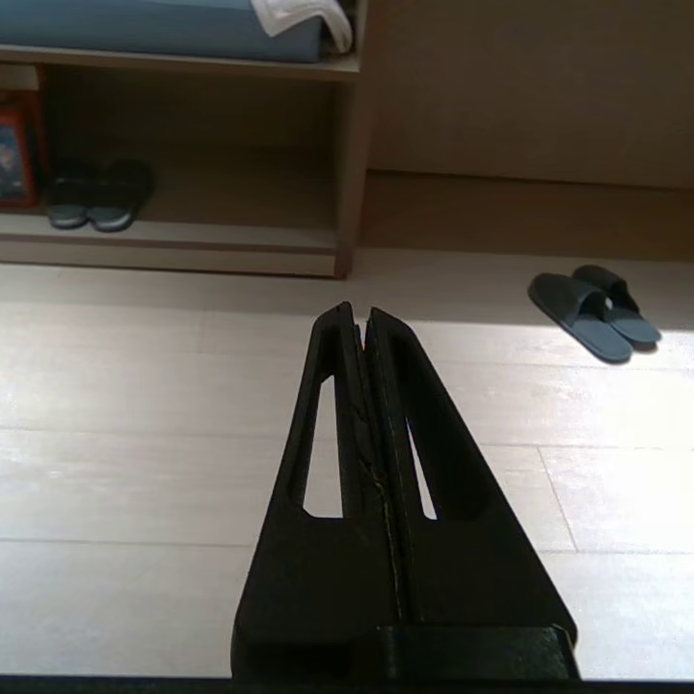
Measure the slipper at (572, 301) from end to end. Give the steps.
True span ≈ 25.2 cm
Edges: (541, 274), (632, 353)
Span in the image = √((632 - 541)² + (353 - 274)²) = 121 px
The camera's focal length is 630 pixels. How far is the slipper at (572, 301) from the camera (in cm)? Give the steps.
Distance from the camera = focal length · true span / span in the image = 630 · 25.2 / 121 = 131.2 cm
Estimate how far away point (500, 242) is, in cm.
150.7
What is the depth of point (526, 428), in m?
1.056
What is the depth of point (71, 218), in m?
1.265
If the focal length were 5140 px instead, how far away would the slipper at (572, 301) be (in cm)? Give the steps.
Distance from the camera = focal length · true span / span in the image = 5140 · 25.2 / 121 = 1070.5 cm
